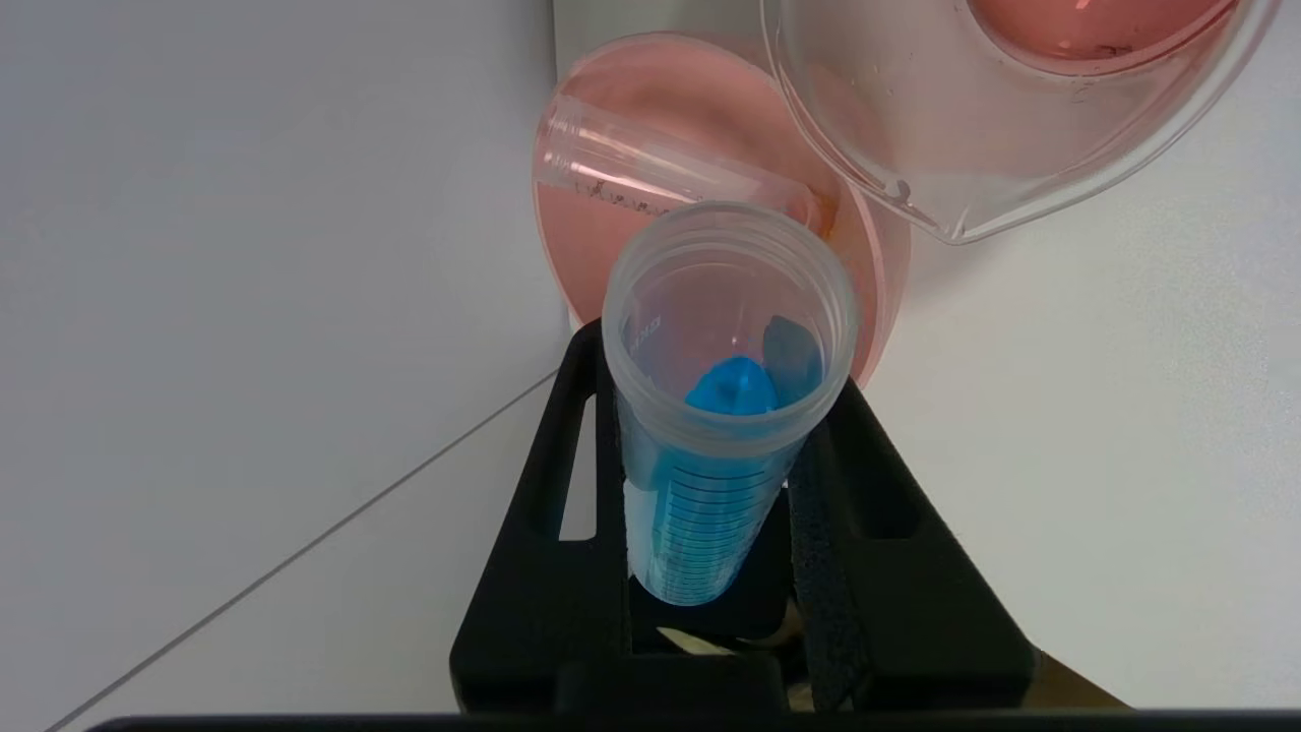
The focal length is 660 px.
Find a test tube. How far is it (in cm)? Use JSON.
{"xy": [612, 159], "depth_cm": 22.7}
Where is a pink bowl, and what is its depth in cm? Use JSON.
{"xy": [666, 79], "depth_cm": 23.9}
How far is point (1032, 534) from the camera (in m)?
0.293
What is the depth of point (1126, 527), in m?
0.261
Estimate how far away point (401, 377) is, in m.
0.343
